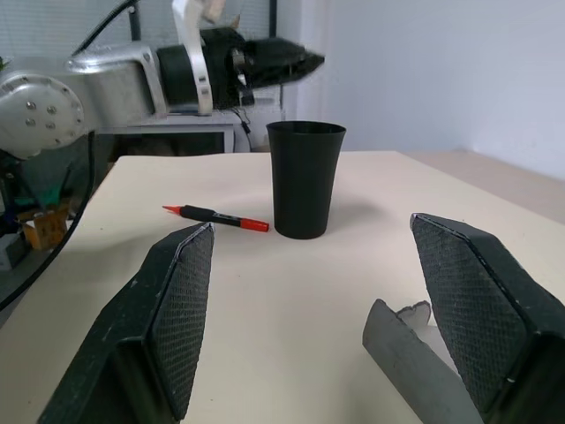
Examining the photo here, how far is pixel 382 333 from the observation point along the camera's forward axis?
0.701ft

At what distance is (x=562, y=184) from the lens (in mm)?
606

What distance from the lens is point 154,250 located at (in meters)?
0.077

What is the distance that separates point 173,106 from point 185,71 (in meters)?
0.032

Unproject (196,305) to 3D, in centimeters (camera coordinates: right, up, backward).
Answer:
(-1.8, -2.2, -8.1)

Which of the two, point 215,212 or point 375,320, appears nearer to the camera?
point 375,320

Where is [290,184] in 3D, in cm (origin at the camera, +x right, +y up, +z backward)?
(1.5, 2.7, -35.6)

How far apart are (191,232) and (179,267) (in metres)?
0.017

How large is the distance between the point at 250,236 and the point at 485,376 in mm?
327

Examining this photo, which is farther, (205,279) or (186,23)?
(186,23)

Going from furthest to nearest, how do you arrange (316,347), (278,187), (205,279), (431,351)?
(278,187) > (316,347) > (431,351) > (205,279)

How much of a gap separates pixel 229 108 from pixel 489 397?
0.298 metres

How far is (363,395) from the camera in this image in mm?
205

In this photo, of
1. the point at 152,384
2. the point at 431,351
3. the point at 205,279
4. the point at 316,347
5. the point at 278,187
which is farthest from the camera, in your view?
the point at 278,187

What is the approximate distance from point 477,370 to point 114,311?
0.072m

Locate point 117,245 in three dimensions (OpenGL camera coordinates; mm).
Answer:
(-161, -35, -358)

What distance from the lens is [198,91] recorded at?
29.0cm

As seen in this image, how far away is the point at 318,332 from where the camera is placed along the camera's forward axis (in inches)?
9.86

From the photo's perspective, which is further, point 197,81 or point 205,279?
point 197,81

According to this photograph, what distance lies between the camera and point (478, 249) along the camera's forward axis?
0.239 ft

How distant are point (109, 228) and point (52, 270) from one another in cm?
8.8

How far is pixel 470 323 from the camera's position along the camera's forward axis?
7.2 centimetres

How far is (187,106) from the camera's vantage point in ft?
1.000
